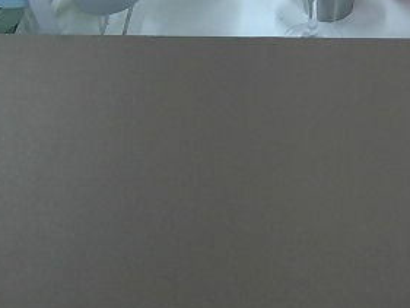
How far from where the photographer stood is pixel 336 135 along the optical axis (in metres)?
0.526

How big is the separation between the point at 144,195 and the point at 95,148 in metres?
0.063

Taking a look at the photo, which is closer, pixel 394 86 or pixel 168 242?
pixel 168 242

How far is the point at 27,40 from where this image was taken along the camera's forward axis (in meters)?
0.632

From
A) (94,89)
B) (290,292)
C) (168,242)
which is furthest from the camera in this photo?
(94,89)

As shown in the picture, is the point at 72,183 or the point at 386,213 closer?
the point at 386,213

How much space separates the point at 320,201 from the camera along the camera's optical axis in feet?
1.628

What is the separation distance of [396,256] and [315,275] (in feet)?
0.187

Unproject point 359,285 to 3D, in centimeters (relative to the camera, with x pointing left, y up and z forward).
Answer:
(-10.4, -8.8, 45.7)

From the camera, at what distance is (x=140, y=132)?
556 mm

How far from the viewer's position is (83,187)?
1.753 feet

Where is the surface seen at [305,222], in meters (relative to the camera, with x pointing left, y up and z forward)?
(-0.073, -0.049, 0.489)

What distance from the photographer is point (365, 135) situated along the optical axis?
0.522 meters

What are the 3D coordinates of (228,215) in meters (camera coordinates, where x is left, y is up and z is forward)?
(-0.017, -0.045, 0.502)

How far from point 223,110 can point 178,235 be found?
0.116 m

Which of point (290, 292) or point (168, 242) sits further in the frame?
point (168, 242)

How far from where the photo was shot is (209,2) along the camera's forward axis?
77.7 cm

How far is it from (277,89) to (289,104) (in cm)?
1.9

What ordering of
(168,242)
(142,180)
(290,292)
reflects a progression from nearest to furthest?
(290,292)
(168,242)
(142,180)

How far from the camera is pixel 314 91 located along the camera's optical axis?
1.814ft

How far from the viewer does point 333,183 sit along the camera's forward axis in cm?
50.3

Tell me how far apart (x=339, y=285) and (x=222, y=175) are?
12.2cm

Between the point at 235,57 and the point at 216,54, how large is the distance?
1.8 cm
